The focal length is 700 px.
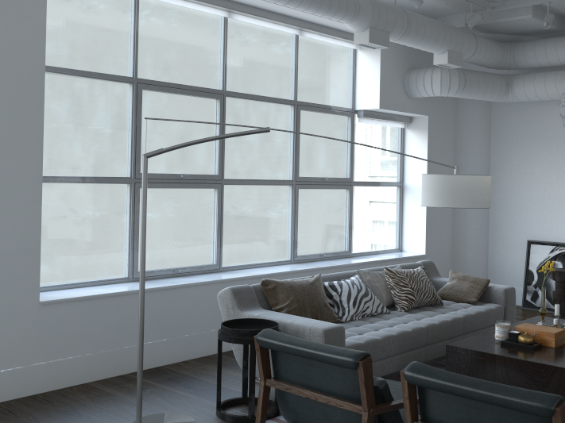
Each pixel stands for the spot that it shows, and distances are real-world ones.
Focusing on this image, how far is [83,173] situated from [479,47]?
13.6 meters

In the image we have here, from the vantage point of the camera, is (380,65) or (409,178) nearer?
(380,65)

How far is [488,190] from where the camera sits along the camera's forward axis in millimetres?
4250

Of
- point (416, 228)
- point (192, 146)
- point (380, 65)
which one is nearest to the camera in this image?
point (380, 65)

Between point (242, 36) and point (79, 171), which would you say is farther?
point (242, 36)

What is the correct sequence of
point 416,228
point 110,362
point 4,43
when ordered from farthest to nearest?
point 416,228
point 110,362
point 4,43

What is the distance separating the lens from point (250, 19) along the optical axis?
6.25 metres

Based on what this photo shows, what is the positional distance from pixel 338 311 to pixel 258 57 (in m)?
21.4

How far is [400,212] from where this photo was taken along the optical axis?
8.12 meters

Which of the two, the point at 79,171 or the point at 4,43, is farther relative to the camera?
the point at 79,171

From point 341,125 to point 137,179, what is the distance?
907 inches

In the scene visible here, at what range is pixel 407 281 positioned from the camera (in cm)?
558

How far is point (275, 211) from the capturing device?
24.7 meters

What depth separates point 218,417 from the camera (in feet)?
14.0

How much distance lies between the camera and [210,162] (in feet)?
77.0

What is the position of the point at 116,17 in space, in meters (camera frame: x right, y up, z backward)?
(-4.93, 5.77, -20.98)

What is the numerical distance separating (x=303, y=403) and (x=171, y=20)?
20.5 metres

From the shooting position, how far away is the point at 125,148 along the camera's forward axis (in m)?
20.7

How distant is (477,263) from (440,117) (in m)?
1.78

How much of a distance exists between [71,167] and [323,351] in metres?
16.9

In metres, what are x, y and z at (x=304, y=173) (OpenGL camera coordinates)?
(0.86, 1.46, -26.92)

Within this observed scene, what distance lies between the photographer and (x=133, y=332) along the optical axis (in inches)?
204

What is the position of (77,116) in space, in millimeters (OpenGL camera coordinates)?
(-5468, 2557, -19051)
